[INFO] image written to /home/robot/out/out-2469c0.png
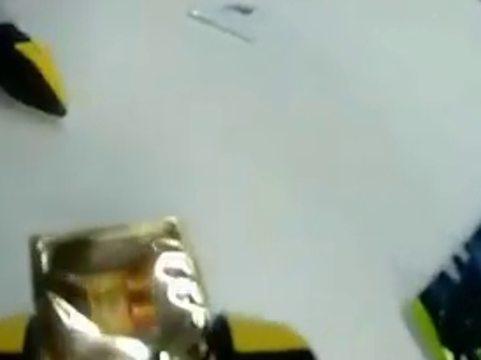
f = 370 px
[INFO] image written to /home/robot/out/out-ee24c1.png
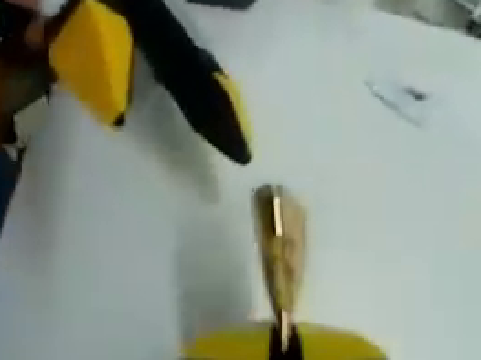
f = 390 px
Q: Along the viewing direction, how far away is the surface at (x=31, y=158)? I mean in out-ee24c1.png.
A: In camera coordinates, the surface at (x=31, y=158) has a depth of 18.4 centimeters.
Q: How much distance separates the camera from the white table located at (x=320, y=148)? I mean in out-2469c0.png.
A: The camera's distance to the white table located at (x=320, y=148) comes out to 20.3 centimeters.
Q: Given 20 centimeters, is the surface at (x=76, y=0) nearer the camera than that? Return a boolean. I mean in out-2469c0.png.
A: False
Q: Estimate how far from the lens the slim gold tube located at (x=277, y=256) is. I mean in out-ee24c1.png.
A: The depth of the slim gold tube located at (x=277, y=256) is 12.3 centimeters.
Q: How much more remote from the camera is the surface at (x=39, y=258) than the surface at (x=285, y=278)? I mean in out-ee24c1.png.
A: The front-to-back separation from the surface at (x=285, y=278) back to the surface at (x=39, y=258) is 2.7 centimeters.
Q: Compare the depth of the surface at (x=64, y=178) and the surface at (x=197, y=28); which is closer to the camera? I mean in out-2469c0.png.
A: In the comparison between the surface at (x=64, y=178) and the surface at (x=197, y=28), the closer to the camera is the surface at (x=64, y=178).
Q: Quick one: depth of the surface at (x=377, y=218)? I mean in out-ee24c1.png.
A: The surface at (x=377, y=218) lies at roughly 19.8 centimeters from the camera.
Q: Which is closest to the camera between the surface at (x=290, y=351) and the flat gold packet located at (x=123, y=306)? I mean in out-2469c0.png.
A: For the surface at (x=290, y=351) versus the flat gold packet located at (x=123, y=306), closer to the camera is the surface at (x=290, y=351).
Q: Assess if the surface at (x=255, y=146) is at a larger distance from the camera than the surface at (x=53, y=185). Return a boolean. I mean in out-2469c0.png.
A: True
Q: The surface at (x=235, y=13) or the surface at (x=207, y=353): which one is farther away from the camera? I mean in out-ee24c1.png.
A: Looking at the surface at (x=235, y=13) and the surface at (x=207, y=353), the one further back is the surface at (x=235, y=13).
